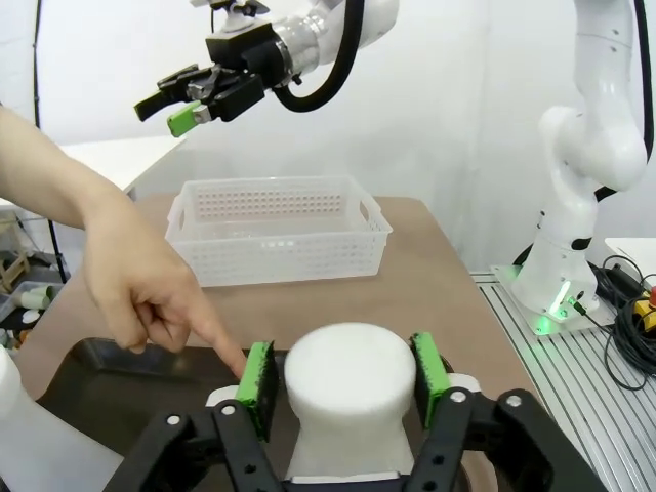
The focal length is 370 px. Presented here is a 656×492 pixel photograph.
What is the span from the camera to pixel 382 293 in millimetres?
477

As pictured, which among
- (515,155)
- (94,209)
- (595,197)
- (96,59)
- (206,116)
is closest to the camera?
(94,209)

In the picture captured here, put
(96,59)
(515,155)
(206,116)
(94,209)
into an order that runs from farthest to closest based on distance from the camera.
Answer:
(515,155)
(96,59)
(206,116)
(94,209)

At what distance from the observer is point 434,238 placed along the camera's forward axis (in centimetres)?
62.4

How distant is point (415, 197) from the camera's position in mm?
1471

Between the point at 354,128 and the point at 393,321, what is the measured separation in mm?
1029

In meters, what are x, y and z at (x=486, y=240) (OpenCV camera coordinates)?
(0.725, -0.050, 1.593)

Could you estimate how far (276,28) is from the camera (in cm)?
37.9

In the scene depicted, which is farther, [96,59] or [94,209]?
[96,59]

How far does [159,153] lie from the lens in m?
1.00

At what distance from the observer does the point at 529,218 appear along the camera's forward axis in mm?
1539

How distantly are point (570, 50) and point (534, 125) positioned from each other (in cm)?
38.4

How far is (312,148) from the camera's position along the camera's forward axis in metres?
1.34

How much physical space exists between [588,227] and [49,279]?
230.7 centimetres

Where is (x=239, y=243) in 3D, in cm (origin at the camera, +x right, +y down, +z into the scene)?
(-10.4, -0.9, 43.1)

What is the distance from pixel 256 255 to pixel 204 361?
0.518 feet

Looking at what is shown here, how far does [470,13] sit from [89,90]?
145.1 centimetres

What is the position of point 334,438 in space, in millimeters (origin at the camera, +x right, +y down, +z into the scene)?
(3, 72, 130)

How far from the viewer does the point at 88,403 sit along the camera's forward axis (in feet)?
0.93

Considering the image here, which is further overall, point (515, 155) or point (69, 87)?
point (515, 155)

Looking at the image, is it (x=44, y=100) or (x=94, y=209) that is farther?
(x=44, y=100)

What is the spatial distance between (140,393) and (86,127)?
1.30 metres

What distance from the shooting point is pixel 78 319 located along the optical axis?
15.06 inches
